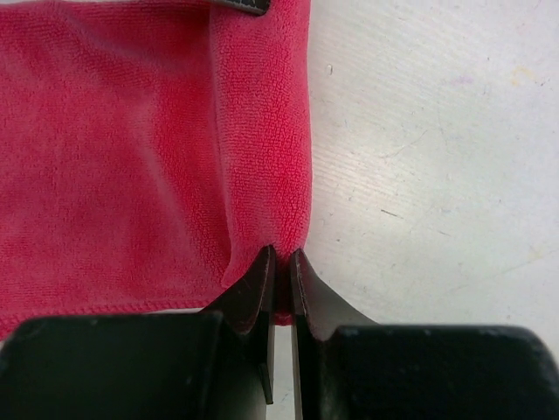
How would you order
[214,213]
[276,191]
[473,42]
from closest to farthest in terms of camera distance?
[276,191]
[214,213]
[473,42]

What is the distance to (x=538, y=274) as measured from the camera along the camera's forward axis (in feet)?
0.664

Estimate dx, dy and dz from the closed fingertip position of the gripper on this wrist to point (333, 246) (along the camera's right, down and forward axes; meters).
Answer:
(0.027, -0.001, 0.039)

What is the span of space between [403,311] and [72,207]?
180 millimetres

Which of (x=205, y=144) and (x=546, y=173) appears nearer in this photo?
(x=205, y=144)

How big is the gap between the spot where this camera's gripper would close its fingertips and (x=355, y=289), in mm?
62

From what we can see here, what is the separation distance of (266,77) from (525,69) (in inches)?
6.23

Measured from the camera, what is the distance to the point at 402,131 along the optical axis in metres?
0.188

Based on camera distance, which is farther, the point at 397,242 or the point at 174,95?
the point at 397,242

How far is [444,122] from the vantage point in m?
0.190

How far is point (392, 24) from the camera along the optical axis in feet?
0.602

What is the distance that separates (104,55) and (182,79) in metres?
0.036

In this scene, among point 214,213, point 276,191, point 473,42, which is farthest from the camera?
point 473,42

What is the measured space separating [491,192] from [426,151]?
4.6cm

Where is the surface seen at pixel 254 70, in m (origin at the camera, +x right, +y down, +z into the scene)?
(-0.013, -0.057, 0.134)

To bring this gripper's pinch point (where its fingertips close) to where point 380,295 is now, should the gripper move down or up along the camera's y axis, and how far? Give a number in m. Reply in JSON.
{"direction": "down", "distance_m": 0.027}

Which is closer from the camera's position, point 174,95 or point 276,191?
point 276,191

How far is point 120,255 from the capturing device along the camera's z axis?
0.160 metres

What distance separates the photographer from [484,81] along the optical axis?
0.627 feet

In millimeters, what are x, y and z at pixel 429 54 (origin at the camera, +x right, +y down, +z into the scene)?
(78, -88, 187)

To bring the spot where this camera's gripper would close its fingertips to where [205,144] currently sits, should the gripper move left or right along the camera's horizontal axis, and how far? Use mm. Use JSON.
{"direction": "left", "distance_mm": 36}

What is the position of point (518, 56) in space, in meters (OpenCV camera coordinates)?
(0.131, -0.090, 0.192)

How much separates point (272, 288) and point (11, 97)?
0.494 ft

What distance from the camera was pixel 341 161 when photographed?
7.30 inches

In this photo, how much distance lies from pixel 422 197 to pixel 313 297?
0.416 feet

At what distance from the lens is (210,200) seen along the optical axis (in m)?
0.157

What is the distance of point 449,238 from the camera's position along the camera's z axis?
19.5 cm
